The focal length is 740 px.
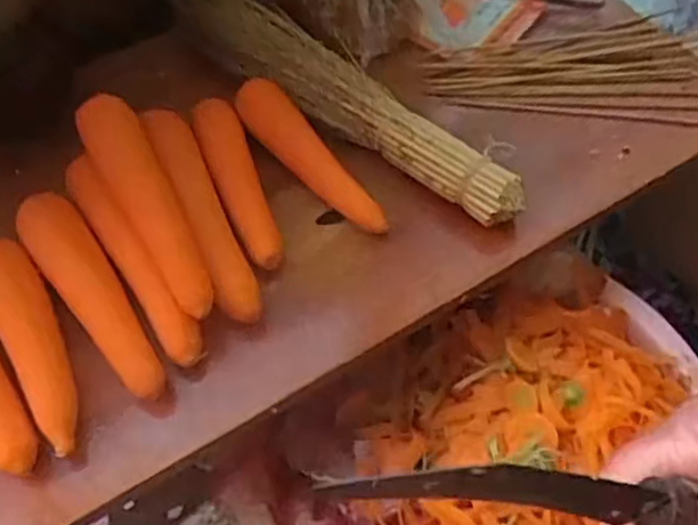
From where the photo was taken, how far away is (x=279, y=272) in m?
0.560

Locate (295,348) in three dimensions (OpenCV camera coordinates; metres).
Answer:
(-0.039, 0.063, 0.541)

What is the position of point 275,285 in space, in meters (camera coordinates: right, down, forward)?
(-0.055, 0.017, 0.557)

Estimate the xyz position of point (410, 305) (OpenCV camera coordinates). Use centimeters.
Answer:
(4.5, 3.2, 54.9)

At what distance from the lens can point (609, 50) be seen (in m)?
0.674

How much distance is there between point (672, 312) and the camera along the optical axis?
0.853 m

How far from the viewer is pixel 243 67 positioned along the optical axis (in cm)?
64.1

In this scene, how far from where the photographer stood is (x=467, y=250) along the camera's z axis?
0.563 meters

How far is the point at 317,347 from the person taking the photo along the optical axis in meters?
0.540

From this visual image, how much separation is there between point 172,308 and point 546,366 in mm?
294

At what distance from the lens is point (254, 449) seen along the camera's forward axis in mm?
598

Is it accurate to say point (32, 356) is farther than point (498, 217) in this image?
No

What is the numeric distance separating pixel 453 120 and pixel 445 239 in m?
0.144

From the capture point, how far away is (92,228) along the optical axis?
0.548m

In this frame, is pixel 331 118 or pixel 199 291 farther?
pixel 331 118

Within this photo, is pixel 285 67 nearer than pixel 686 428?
No

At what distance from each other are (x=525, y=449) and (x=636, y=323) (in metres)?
0.183

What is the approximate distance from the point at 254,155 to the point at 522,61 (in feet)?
0.850

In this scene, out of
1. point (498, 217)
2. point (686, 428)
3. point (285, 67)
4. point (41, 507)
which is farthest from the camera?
point (285, 67)

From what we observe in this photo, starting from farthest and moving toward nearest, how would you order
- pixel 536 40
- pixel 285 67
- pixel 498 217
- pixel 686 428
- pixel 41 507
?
pixel 536 40 → pixel 285 67 → pixel 498 217 → pixel 41 507 → pixel 686 428

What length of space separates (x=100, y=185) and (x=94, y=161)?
1.8 centimetres

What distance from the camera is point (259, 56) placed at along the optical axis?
2.036 ft

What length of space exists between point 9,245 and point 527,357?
0.398 m
